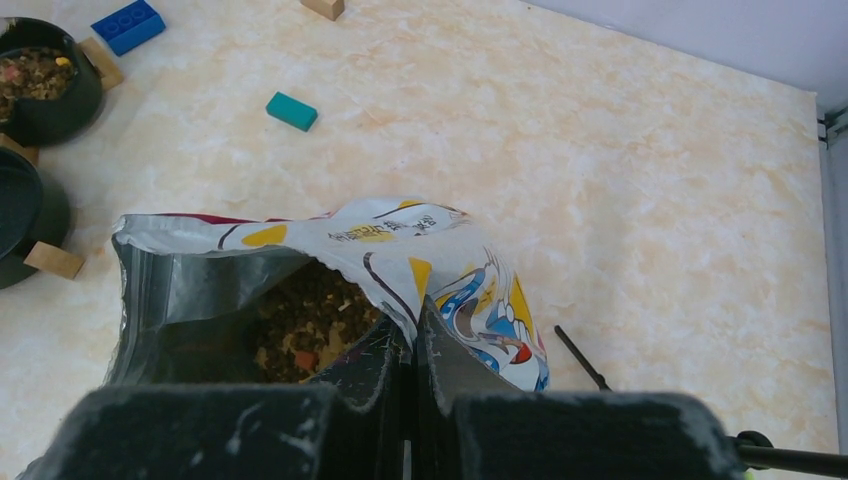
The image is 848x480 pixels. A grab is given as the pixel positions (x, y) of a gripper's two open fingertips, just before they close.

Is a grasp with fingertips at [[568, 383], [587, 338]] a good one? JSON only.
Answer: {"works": true}

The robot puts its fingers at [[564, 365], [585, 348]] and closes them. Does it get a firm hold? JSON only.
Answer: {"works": true}

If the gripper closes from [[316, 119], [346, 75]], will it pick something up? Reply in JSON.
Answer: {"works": false, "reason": "finger_hits_object"}

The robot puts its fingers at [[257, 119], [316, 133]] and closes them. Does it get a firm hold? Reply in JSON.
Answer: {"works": false, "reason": "slips"}

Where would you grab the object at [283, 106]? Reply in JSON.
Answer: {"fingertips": [[257, 102], [327, 128]]}

